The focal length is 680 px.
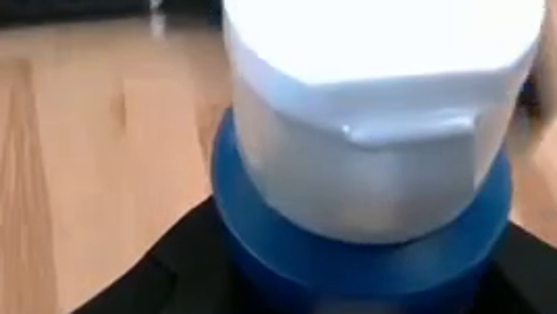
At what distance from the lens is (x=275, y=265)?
0.230 ft

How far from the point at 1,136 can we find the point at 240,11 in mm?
399

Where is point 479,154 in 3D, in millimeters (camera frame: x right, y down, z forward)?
(19, 0, 63)

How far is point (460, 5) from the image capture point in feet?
0.20

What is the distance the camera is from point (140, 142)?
16.69 inches

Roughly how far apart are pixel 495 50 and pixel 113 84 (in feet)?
1.38

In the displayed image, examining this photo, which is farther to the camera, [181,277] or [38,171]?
[38,171]

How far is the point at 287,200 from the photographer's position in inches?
2.69

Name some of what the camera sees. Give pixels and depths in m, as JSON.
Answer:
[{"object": "blue bottle", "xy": [368, 219], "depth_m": 0.067}]

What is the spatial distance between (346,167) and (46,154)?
1.251 ft

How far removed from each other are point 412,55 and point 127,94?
410 mm

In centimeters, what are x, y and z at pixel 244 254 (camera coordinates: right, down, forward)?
(-0.4, 1.0, 7.3)

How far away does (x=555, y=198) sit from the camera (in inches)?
16.46

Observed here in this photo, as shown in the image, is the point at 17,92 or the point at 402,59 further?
the point at 17,92

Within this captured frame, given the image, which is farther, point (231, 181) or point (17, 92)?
point (17, 92)

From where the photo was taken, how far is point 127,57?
0.47m

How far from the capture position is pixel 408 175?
62 millimetres

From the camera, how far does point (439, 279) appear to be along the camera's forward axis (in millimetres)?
69
